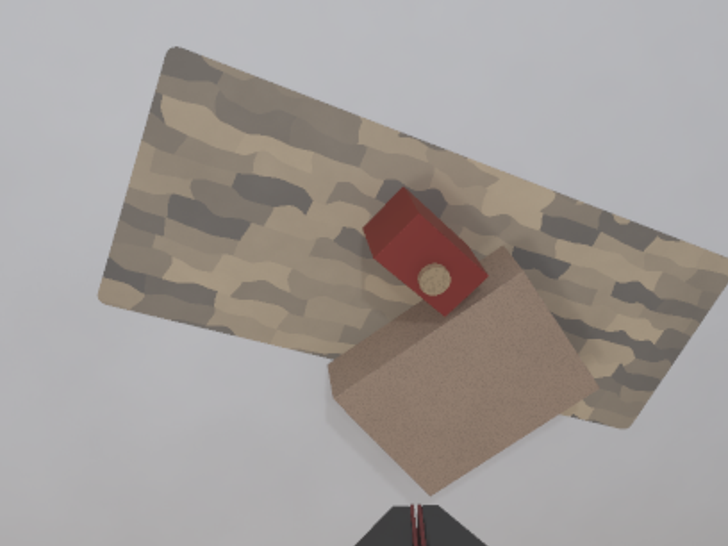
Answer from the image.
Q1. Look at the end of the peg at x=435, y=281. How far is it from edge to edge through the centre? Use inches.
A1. About 1 inch.

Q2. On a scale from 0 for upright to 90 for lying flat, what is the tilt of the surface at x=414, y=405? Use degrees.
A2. About 90 degrees.

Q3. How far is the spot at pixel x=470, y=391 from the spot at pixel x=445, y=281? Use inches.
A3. About 5 inches.

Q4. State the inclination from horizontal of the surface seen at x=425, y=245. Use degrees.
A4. About 0 degrees.

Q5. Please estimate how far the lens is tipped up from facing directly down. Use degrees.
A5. About 29 degrees.

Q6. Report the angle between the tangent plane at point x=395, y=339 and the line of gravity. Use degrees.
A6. About 0 degrees.

